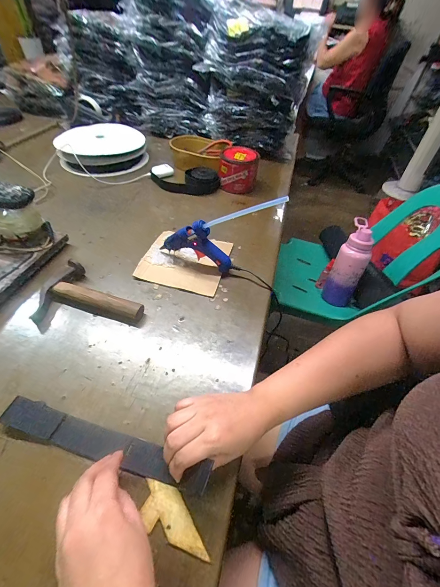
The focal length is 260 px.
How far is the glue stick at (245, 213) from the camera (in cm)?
40.2
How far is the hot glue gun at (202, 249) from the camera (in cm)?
48.4
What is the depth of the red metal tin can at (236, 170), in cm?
71.6
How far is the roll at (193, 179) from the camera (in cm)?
72.1
